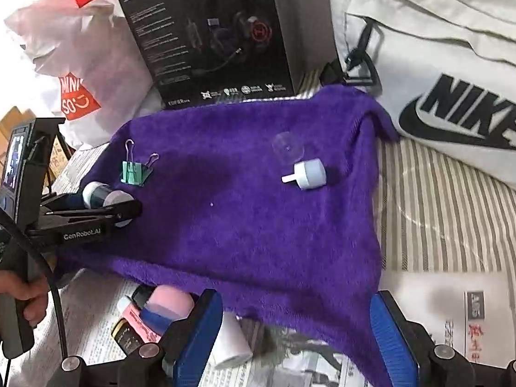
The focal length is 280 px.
> From the camera's view, which side of the small white USB plug at x=308, y=176 should you push, left or right, to slide it away from the green binder clip at x=135, y=172?
Left
> Would the left-right distance between the green binder clip at x=135, y=172 and the small white USB plug at x=308, y=176 start shrinking if the green binder clip at x=135, y=172 rolled toward the right of the picture?
Yes
> Counting pixel columns from the left edge, does the grey Nike bag at x=489, y=79 come after the middle column?
Yes
> A person stands in front of the camera, facing it. Which of their hands, right or left, is nearer to the grey Nike bag at x=489, y=79?
Left
